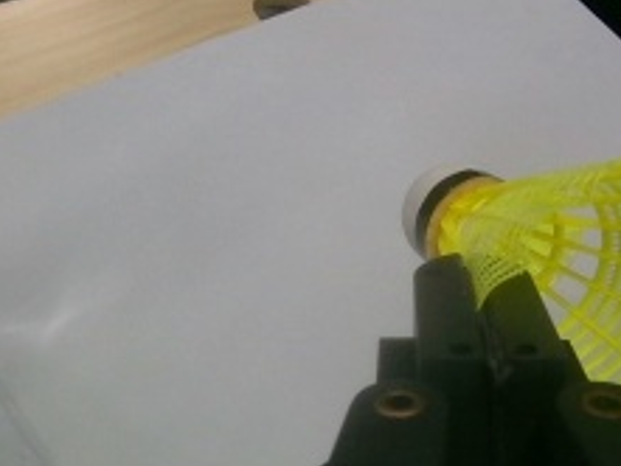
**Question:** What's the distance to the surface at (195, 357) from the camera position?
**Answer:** Roughly 33.2 cm.

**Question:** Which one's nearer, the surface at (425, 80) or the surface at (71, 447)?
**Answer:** The surface at (71, 447).

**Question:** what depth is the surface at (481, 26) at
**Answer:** Roughly 51.0 cm.

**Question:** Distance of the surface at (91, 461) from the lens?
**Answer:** Roughly 30.0 cm.

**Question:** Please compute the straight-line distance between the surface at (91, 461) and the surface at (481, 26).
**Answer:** Roughly 43.1 cm.

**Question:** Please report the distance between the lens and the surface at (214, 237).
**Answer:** Roughly 37.0 cm.

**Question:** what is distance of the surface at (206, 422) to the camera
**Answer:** Roughly 31.6 cm.

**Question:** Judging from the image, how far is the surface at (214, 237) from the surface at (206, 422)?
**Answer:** Roughly 10.8 cm.

